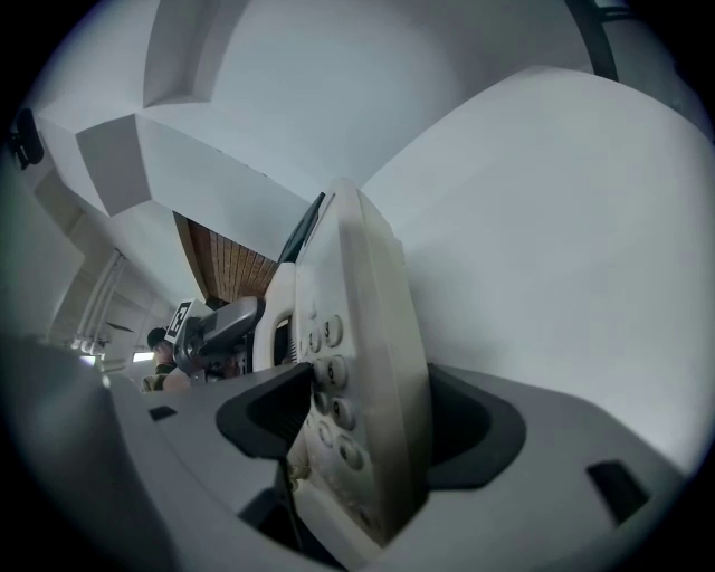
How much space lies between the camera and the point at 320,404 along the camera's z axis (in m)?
0.080

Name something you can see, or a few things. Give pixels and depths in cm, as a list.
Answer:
- keypad [327,375]: 7.4 cm

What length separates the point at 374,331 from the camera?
0.064m

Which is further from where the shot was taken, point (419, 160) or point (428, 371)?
point (419, 160)

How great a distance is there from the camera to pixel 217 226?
519 mm

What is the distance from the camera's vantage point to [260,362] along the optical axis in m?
0.118

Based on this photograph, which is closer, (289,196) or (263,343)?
(263,343)

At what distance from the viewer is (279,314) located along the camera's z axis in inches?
5.39

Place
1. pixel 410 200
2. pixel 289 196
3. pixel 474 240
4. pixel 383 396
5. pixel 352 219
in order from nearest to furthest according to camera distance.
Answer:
1. pixel 383 396
2. pixel 352 219
3. pixel 474 240
4. pixel 410 200
5. pixel 289 196

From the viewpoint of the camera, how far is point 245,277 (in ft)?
4.383

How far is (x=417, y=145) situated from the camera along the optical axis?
24.0 cm

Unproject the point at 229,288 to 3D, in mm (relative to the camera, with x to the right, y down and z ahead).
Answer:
(-1490, 71, 1630)

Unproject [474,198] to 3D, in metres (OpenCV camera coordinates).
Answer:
(0.104, -0.077, 0.128)

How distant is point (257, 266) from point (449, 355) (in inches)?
53.13

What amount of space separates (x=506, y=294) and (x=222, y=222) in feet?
2.519

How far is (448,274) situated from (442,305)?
26mm

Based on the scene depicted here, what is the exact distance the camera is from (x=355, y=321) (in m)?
0.065

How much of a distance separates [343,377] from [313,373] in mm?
36
